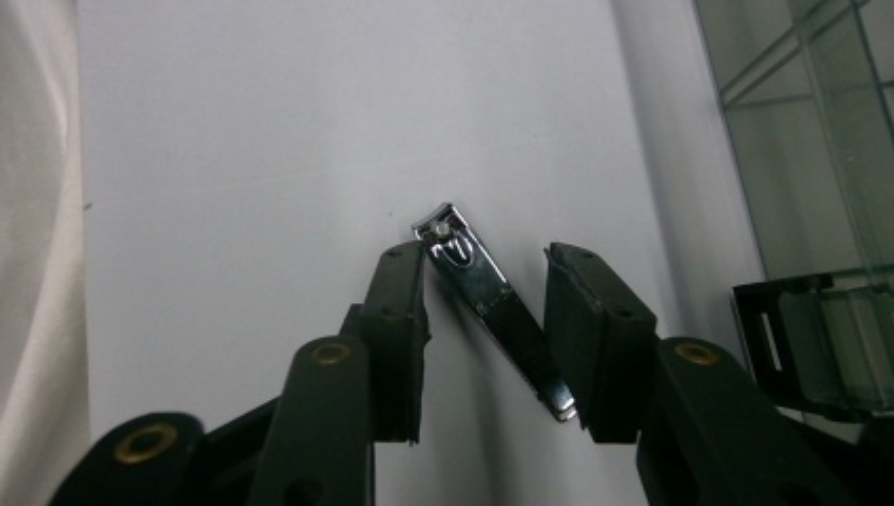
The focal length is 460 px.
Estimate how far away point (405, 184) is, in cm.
11.7
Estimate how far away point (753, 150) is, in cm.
10.6
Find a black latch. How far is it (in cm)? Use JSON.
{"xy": [791, 340], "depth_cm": 8.8}
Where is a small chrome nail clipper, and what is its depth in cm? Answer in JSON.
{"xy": [496, 306], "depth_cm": 10.8}
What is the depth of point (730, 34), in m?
0.108
